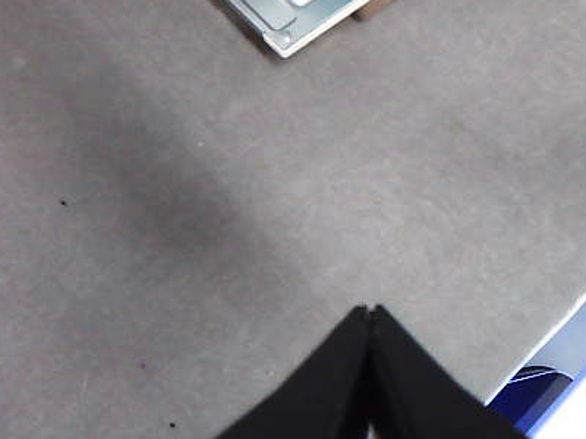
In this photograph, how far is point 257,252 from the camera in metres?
0.404

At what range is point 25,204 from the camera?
41.5 cm

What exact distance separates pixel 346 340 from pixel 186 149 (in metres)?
0.330

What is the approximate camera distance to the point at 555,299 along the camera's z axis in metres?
0.392

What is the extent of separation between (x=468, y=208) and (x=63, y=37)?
288mm

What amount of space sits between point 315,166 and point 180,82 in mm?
106

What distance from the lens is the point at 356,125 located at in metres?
0.434

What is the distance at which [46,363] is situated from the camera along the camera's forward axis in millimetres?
382

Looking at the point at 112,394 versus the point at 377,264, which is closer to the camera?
the point at 112,394

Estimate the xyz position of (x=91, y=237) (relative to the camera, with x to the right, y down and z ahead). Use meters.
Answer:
(-0.117, 0.010, 0.408)

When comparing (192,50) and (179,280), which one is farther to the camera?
(192,50)

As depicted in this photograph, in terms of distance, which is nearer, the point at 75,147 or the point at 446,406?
the point at 446,406

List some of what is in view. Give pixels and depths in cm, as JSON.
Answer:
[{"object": "table", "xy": [110, 179], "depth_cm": 42.1}]

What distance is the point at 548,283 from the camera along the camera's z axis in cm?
39.5

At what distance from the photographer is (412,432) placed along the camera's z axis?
8.3 centimetres

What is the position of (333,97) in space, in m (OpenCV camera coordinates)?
(0.027, -0.082, 0.442)

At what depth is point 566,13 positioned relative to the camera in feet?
1.530

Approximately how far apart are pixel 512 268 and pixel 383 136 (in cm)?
11.8
